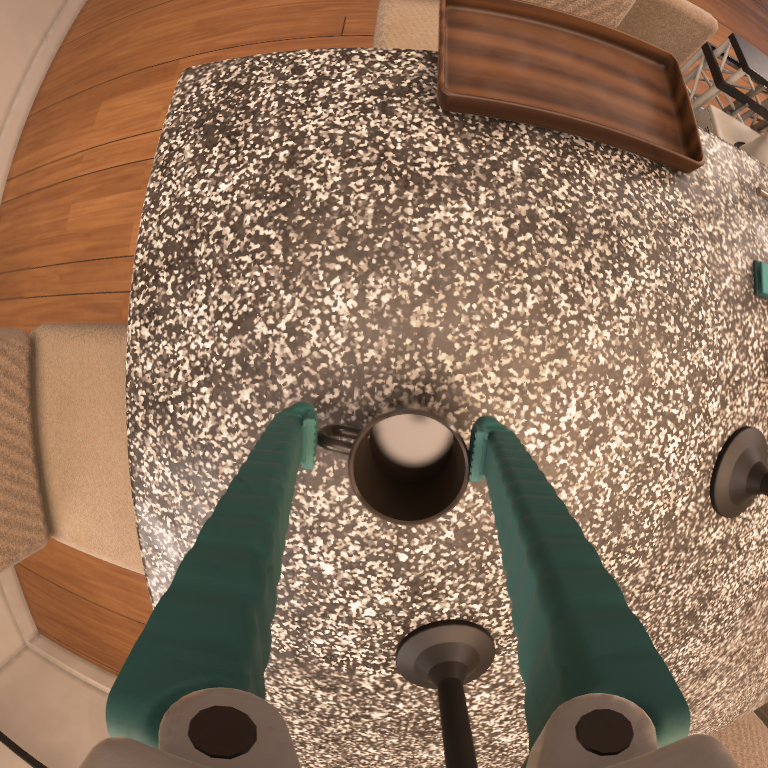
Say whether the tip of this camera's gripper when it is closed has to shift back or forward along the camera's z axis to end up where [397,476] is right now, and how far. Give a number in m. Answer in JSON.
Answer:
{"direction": "forward", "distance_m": 0.066}

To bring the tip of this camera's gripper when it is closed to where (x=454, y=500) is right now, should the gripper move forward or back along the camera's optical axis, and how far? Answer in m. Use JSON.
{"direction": "back", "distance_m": 0.022}

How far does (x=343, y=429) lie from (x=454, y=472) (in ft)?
0.348

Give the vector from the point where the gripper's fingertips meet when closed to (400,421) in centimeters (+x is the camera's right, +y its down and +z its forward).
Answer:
(0.8, -0.9, 6.2)

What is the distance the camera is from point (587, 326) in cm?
35.5

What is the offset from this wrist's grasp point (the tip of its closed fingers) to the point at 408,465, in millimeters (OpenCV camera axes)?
(16, 34, 65)

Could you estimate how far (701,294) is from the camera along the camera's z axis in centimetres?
34.5

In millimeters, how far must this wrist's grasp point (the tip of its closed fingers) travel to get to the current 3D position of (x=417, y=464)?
76

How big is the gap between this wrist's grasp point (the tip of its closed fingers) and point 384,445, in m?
0.067

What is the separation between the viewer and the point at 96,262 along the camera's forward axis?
1.121m

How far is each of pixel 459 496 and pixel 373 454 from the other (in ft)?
0.373

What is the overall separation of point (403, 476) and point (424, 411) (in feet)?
0.380

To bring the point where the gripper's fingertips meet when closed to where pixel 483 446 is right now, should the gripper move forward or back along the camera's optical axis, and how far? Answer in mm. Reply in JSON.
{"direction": "back", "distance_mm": 37}

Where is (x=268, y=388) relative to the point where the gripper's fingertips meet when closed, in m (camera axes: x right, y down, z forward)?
(-0.123, -0.040, 0.071)

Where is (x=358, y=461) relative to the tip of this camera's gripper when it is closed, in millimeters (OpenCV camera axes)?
(-28, 18, 5)

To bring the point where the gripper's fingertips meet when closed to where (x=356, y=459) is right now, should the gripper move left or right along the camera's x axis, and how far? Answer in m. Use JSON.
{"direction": "left", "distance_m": 0.029}

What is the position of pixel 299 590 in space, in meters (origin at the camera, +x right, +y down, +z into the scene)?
(-0.097, 0.238, 0.391)

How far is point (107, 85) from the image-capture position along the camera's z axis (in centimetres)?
104.5

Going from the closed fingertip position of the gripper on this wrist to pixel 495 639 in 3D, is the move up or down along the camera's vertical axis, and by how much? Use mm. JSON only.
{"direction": "down", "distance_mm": 274}

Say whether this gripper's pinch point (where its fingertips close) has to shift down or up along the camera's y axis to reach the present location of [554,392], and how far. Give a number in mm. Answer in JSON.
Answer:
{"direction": "up", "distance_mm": 36}
